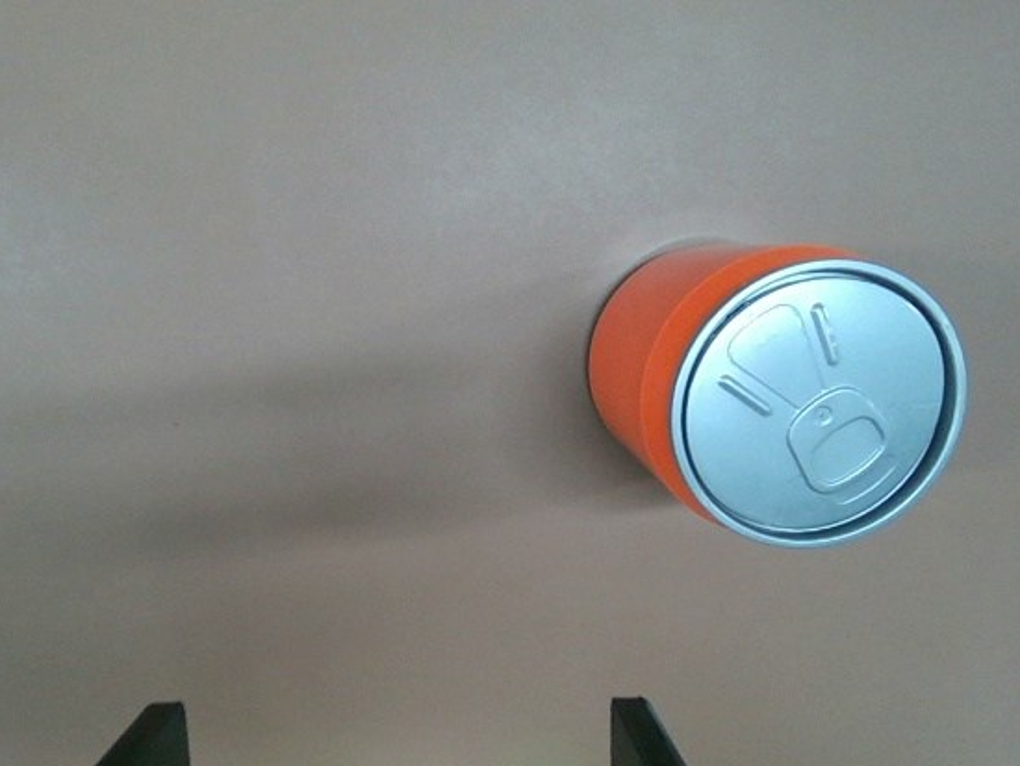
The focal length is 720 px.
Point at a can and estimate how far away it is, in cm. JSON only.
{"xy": [783, 381], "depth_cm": 39.5}
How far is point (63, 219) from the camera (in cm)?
56.6
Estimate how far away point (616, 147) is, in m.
0.550
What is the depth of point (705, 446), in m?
0.405
